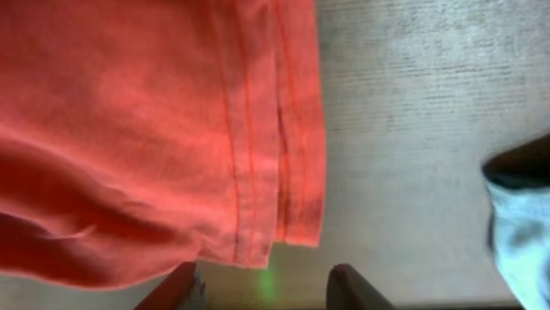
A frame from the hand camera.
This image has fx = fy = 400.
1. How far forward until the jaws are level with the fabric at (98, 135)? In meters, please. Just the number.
0.041
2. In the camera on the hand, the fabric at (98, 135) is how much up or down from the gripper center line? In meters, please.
up: 0.020
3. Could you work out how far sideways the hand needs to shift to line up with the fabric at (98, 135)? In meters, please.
left: 0.051
